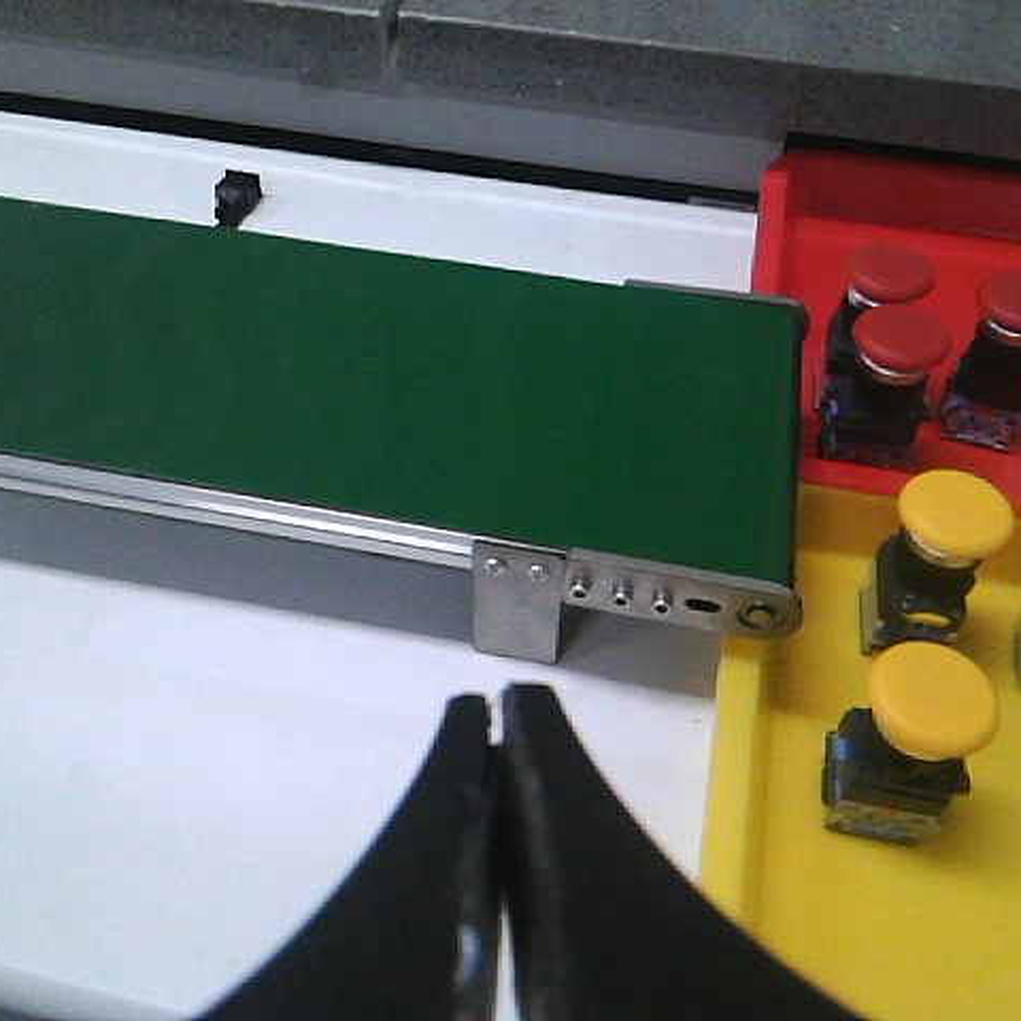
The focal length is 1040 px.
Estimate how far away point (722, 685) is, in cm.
37.1
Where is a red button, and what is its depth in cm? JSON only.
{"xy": [888, 271], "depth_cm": 44.9}
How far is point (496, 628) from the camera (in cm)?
39.9
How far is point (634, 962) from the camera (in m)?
0.065
